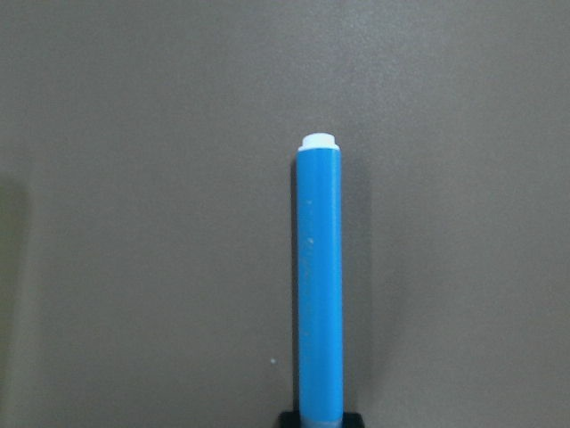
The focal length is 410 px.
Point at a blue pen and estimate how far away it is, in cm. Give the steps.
Location: (319, 153)
Endpoints: (298, 280), (341, 280)
Size in the image = 341 - 298 = 43 px
Physical size: about 1.4 cm
Depth = focal length * physical size / size in the image = 410 * 1.4 / 43 = 13.3 cm
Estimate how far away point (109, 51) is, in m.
0.15
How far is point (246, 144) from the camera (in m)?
0.15
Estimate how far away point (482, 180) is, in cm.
15.4
